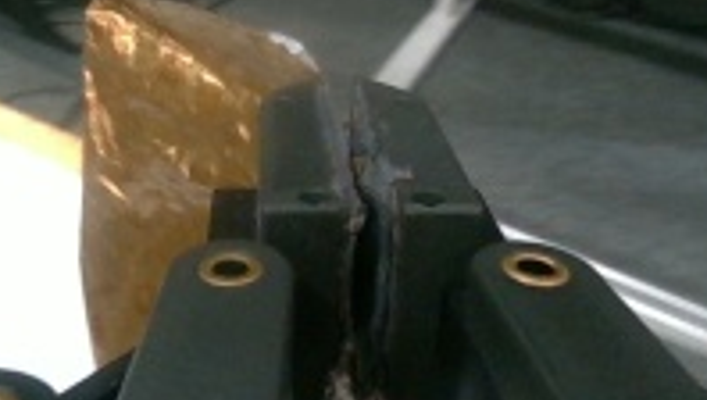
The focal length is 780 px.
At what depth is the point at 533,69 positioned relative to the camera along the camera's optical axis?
65.26 inches

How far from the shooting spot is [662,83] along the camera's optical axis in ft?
5.507

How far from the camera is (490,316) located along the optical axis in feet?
0.235

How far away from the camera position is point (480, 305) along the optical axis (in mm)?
74

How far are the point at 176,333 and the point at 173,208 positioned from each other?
55 millimetres

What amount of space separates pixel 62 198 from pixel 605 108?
4.500 ft

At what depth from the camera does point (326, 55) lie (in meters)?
1.613

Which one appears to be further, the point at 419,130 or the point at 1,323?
the point at 1,323

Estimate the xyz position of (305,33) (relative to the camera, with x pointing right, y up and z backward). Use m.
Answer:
(-0.107, 0.361, -1.661)

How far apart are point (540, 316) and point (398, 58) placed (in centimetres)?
154.0

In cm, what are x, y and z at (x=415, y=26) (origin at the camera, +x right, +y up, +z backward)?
(13.5, 38.5, -172.2)

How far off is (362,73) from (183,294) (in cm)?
153.6

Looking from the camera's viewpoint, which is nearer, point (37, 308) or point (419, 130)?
point (419, 130)

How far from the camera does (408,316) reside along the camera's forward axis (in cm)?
8.3

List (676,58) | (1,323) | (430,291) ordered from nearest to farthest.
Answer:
(430,291) < (1,323) < (676,58)

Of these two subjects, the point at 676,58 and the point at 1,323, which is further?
the point at 676,58

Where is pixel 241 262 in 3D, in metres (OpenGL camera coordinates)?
(-0.011, -0.006, -0.075)

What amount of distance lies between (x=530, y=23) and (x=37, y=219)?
5.142ft

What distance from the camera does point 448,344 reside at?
0.084m

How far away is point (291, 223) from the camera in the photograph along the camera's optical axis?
0.079 metres

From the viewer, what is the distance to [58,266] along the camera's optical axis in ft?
1.212

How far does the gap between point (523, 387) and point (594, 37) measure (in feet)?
5.982

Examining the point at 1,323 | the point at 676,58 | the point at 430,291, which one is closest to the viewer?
the point at 430,291
